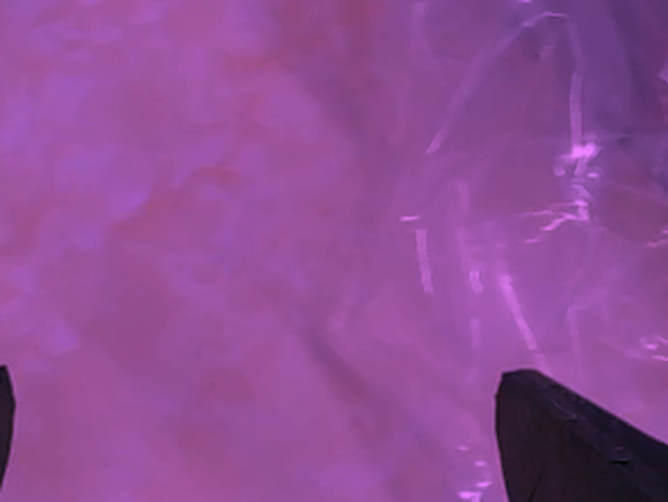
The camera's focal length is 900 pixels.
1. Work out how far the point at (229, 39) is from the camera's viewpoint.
344 mm
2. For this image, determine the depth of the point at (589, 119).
355 mm
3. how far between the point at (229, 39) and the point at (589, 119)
143 mm
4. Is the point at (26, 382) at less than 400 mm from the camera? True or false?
true
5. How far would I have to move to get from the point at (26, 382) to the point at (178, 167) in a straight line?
97 mm
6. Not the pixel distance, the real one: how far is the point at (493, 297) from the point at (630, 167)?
75 mm
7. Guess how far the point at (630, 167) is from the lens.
355 mm
